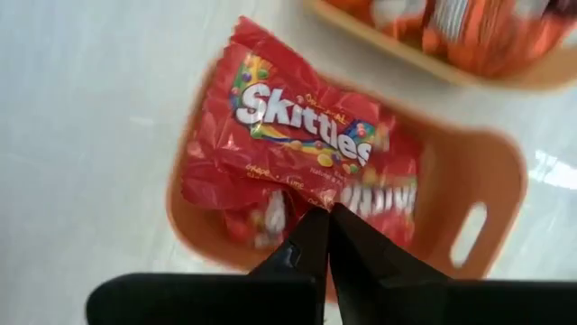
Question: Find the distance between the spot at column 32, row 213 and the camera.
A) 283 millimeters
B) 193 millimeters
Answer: B

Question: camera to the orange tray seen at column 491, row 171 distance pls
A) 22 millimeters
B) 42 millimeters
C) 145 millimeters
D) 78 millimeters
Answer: C

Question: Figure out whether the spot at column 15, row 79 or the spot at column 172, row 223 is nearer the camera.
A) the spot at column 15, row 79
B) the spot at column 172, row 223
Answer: B

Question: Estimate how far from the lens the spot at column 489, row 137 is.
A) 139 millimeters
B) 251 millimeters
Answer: A

